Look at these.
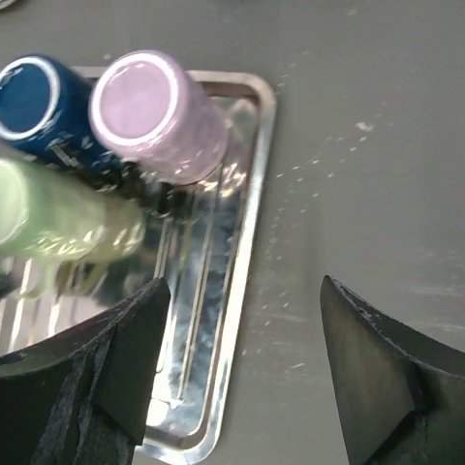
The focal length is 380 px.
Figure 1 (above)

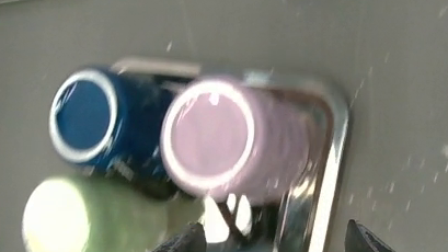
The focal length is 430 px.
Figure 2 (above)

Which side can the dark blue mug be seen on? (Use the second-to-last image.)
Left.
